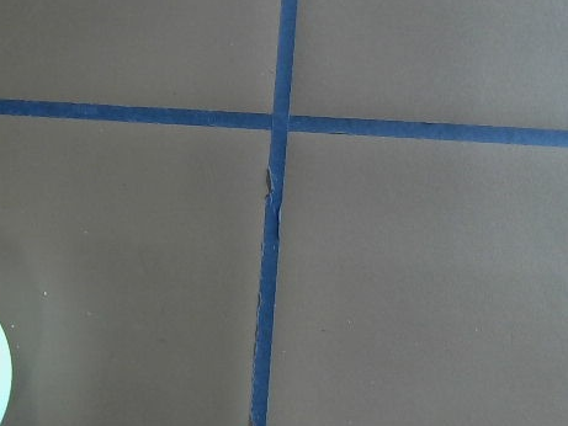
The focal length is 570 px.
<question>Could you estimate how far pixel (267,267) is from the camera?
(A) 0.75 m
(B) 0.35 m
(C) 1.10 m
(D) 0.51 m</question>
<answer>B</answer>
<question>How far off is pixel (274,78) from whoever took this picture?
(A) 0.35 m
(B) 0.17 m</question>
<answer>A</answer>
<question>What is the depth value of pixel (536,144)?
(A) 0.35 m
(B) 0.23 m
(C) 0.52 m
(D) 0.16 m</question>
<answer>A</answer>
<question>Let me know the depth of pixel (155,406).
(A) 0.51 m
(B) 0.35 m</question>
<answer>B</answer>
<question>From where this photo was taken, how far away is pixel (247,59)?
(A) 0.60 m
(B) 0.35 m
(C) 0.21 m
(D) 0.12 m</question>
<answer>B</answer>
<question>From pixel (247,59), how far is pixel (274,78)?
(A) 0.02 m
(B) 0.01 m
(C) 0.04 m</question>
<answer>A</answer>
